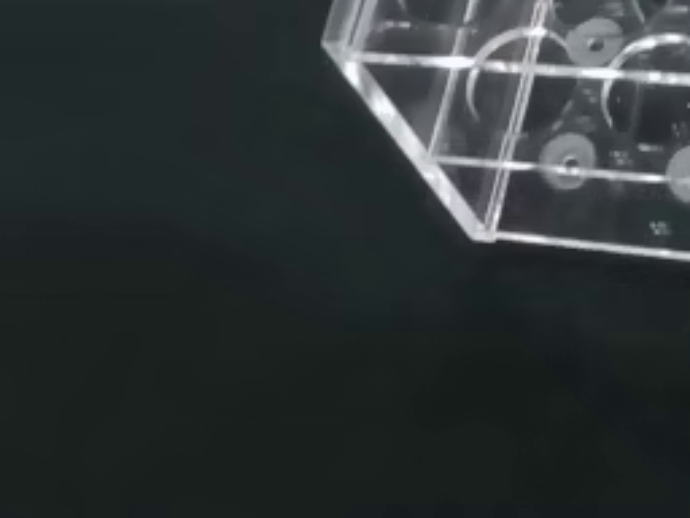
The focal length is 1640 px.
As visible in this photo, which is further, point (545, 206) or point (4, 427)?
point (4, 427)

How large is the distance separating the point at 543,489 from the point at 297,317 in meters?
0.060

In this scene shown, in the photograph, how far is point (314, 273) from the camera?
316 mm

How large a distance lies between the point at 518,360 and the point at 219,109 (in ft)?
0.289

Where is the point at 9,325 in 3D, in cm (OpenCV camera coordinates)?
(-6.8, 1.3, 33.9)

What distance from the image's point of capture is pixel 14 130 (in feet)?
1.177

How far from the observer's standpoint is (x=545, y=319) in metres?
0.293

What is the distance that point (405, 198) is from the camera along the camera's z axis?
31.4 centimetres

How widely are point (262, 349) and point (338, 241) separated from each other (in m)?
0.025

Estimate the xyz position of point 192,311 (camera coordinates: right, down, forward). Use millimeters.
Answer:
(-30, 10, 323)

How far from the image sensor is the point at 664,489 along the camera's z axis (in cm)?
27.4

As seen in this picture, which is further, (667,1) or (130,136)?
(130,136)

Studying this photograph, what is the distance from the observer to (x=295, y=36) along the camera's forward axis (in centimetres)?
33.9

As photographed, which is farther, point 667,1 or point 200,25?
point 200,25

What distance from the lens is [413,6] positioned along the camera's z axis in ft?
0.823

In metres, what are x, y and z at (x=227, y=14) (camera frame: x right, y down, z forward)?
(-0.025, -0.052, 0.348)

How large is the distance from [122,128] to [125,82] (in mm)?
11

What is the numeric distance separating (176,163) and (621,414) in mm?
109

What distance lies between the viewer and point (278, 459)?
304mm

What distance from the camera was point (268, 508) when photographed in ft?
0.986

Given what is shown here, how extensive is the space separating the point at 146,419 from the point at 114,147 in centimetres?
6.2
